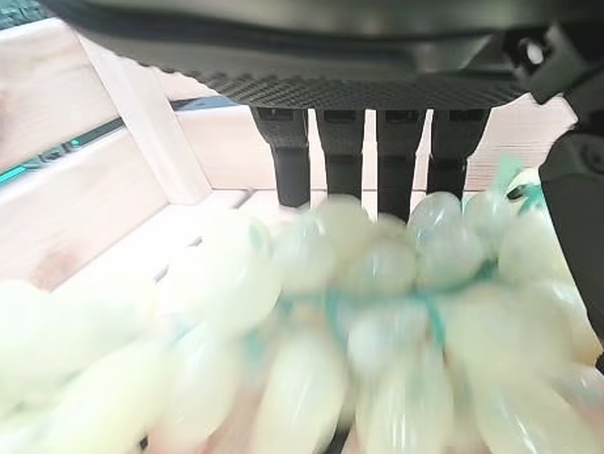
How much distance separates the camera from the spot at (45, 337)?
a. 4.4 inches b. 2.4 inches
a.
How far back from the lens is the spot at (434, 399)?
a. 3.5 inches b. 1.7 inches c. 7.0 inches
a.
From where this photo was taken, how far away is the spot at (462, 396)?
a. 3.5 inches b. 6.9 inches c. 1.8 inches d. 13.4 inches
a.
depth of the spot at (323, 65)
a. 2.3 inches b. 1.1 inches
a.
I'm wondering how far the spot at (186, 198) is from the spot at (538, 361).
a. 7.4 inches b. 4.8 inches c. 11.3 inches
c.
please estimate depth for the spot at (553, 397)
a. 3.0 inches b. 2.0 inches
a.
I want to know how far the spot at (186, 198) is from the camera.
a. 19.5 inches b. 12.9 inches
b.
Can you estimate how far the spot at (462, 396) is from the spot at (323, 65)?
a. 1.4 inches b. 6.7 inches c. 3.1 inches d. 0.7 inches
c.
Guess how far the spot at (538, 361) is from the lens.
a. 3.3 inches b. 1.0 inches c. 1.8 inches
a.
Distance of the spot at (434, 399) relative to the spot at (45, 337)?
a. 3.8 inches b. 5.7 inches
a.
